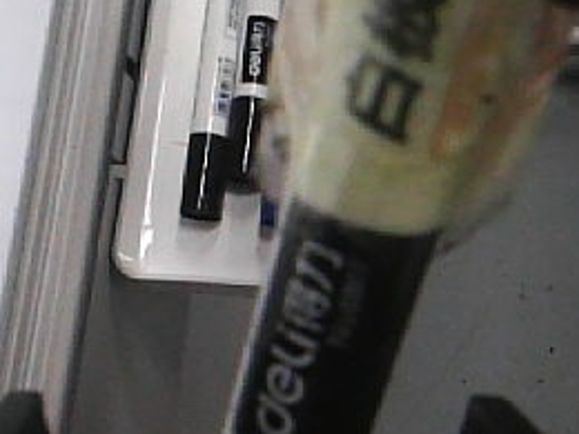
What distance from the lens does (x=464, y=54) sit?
3.55 inches

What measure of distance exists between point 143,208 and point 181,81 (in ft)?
0.17

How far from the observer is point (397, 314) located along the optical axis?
4.17 inches

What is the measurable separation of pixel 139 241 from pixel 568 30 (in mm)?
311

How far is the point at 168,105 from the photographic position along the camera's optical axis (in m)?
0.41

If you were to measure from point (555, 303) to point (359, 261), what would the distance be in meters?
0.99

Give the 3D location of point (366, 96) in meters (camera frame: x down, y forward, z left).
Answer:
(-0.010, 0.093, -0.007)

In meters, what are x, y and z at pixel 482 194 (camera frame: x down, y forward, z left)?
(-0.002, 0.105, -0.018)

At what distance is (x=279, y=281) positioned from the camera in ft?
0.35

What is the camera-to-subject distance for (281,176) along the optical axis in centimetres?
10.5

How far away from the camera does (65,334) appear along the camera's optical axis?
0.805 feet

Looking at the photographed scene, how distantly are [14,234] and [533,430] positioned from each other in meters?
0.16

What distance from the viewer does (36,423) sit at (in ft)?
0.34

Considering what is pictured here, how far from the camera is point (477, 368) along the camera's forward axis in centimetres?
105.7

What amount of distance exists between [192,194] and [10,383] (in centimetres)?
17.7

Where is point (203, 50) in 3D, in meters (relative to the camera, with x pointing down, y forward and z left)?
(-0.064, 0.419, 0.033)

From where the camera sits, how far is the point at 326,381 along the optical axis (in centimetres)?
10.7
